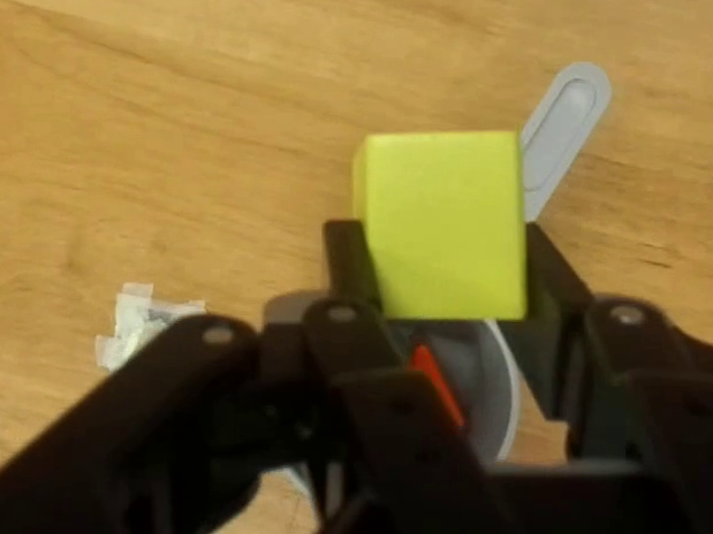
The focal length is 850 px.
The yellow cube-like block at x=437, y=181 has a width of 1.1 inches.
